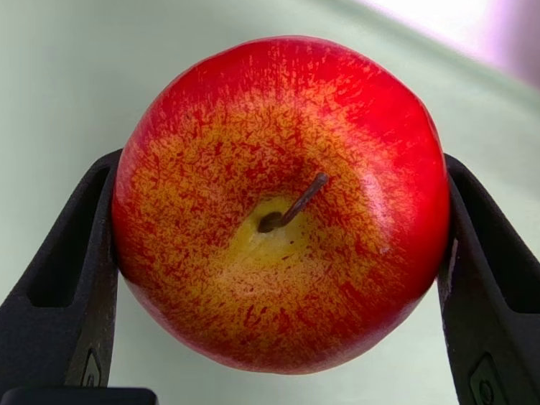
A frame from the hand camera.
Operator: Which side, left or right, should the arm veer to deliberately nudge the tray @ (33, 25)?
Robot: left
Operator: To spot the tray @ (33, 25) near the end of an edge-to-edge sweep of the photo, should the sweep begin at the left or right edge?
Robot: right
